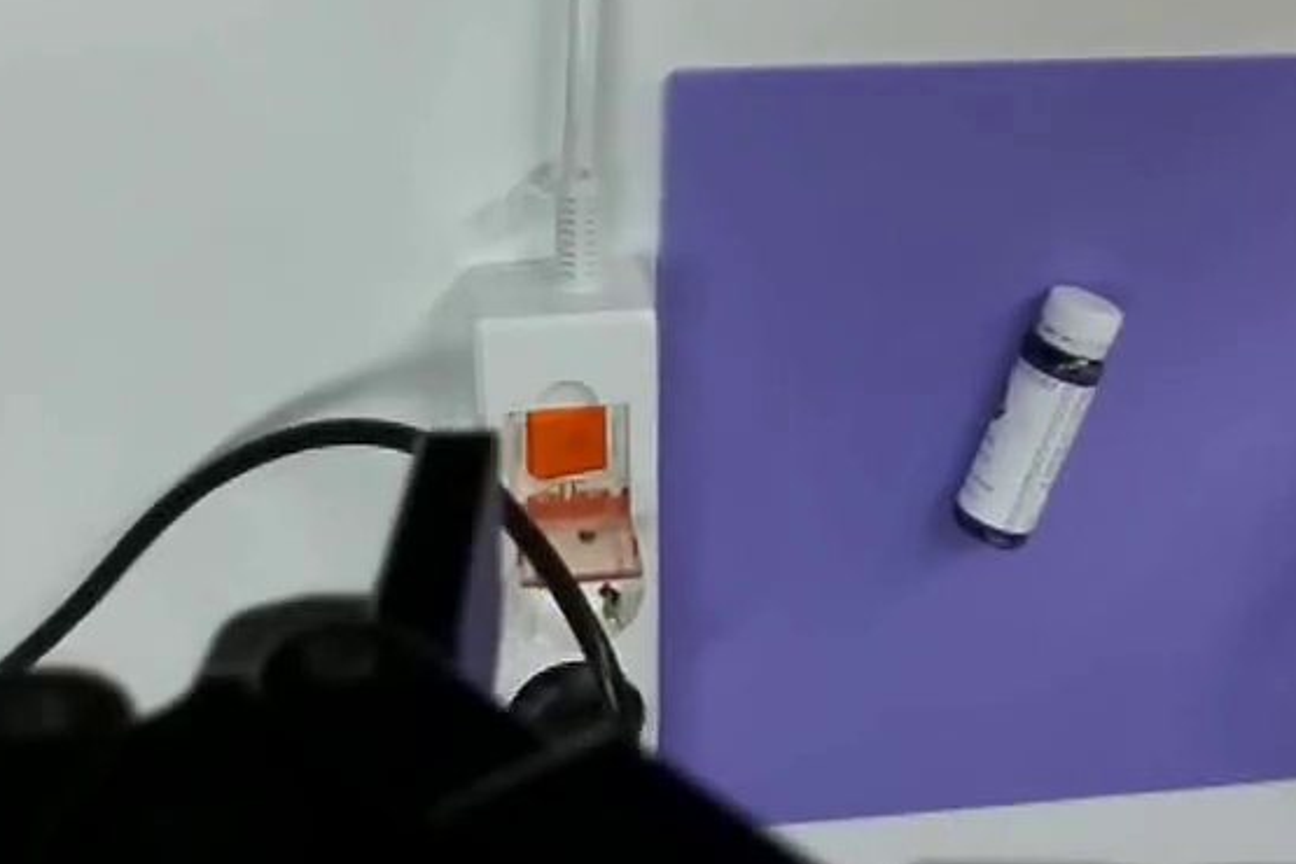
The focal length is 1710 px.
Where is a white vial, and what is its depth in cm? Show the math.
Location: (1049, 391)
Opposite edges: (983, 541), (1091, 292)
Size in the image = √((1091 - 983)² + (541 - 292)²) = 271 px
Physical size ≈ 8.2 cm
Depth = focal length · physical size / size in the image = 1710 · 8.2 / 271 = 51.7 cm
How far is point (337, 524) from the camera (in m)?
0.50
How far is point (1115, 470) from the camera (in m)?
0.53
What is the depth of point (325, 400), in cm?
48.6
